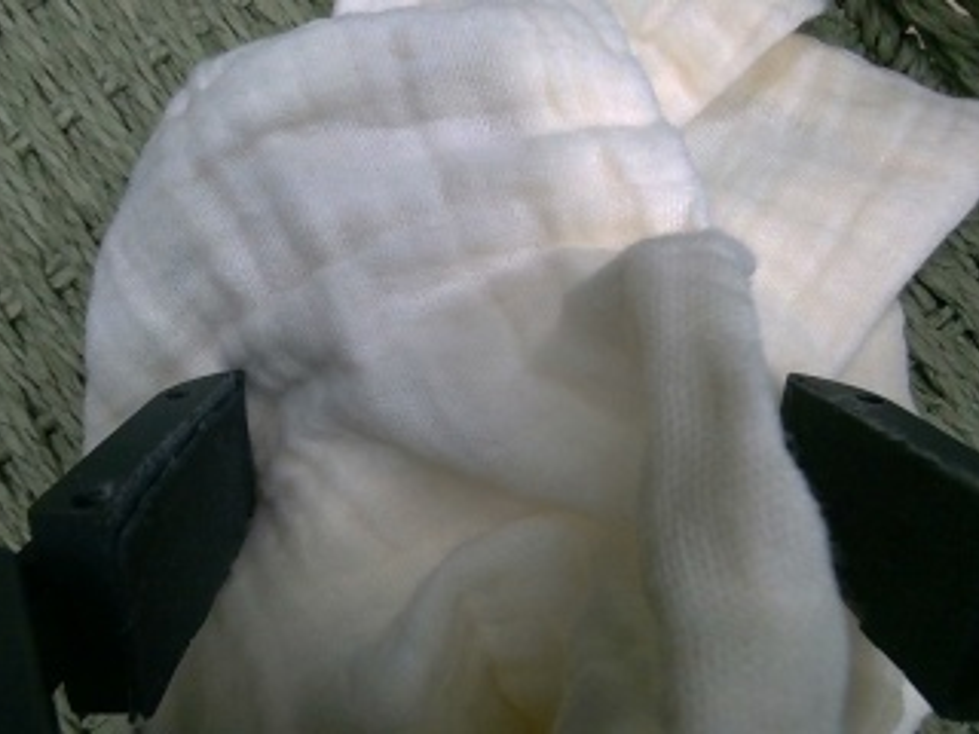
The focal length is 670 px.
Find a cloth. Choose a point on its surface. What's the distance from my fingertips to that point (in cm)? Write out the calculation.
Where the fingertips would meet: at (509, 411), depth ≈ 11.4 cm
Cloth: at (555, 212), depth ≈ 8.5 cm
Ahead = object depth - fingertip depth = 8.5 - 11.4 = -2.9 cm
Right of the fingertips ≈ 0.3 cm
Down from the fingertips ≈ -2.7 cm
Total distance = √(ahead² + right² + down²) = √((-2.9)² + 0.3² + (-2.7)²) = 4.0 cm
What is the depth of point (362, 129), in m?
0.090
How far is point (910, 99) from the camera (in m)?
0.096
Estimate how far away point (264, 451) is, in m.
0.095
